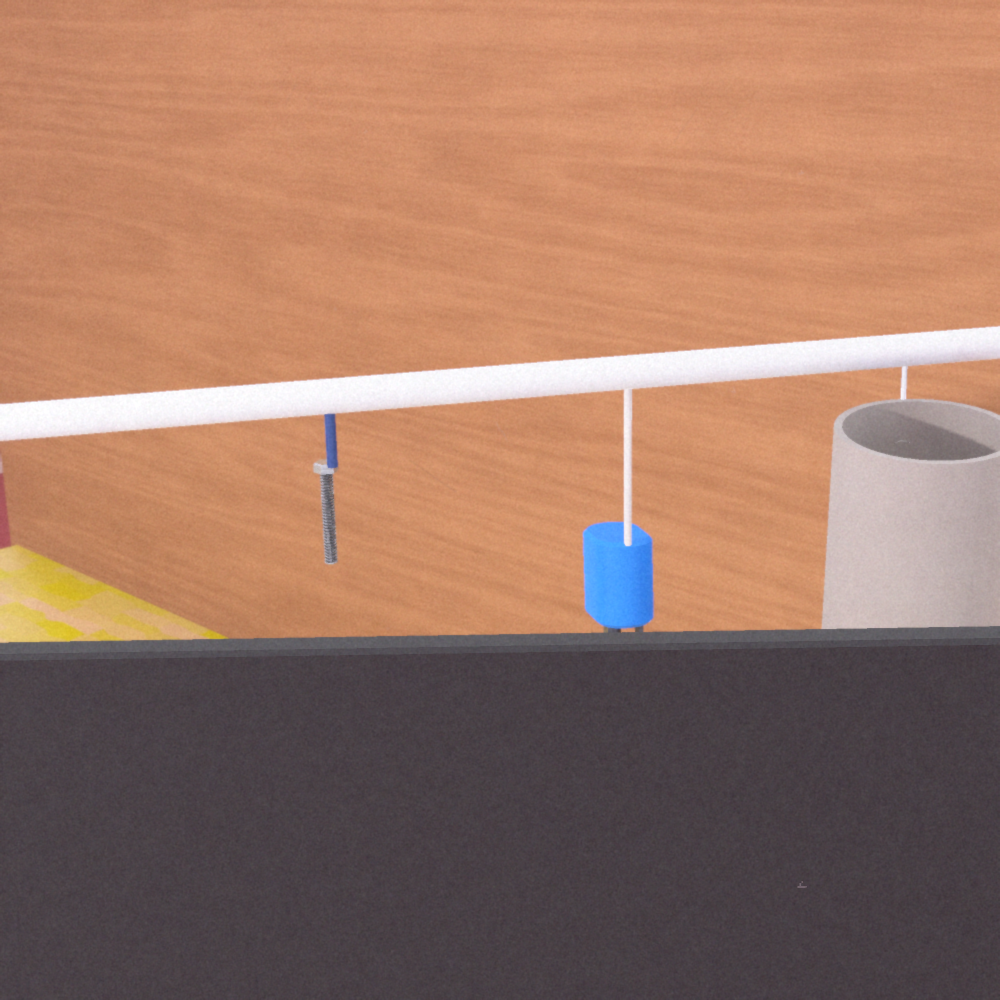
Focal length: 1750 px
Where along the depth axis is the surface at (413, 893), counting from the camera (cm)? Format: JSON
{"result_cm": 35.8}
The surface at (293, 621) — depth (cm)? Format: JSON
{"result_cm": 138.7}
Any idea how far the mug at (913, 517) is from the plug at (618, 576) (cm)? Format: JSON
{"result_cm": 11.2}
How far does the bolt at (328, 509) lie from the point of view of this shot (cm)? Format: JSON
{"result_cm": 63.1}
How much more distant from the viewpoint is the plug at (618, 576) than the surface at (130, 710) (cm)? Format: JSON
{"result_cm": 31.6}
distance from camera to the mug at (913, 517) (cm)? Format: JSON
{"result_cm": 61.9}
